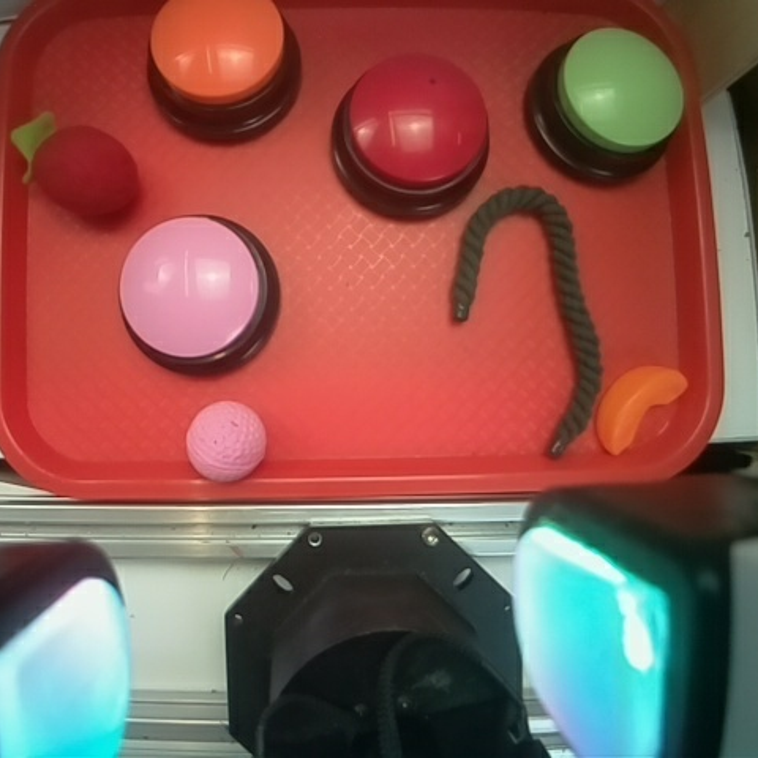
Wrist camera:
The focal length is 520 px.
Operator: Which way, right or left, is the correct direction to pan the camera to centre the green button at pixel x=619, y=89?
Robot: Right
Operator: In a 1x2 grid whose cells are indexed by decreasing x, which cell contains the orange wedge at pixel x=637, y=405, column 0 or column 1?
Robot: Column 0
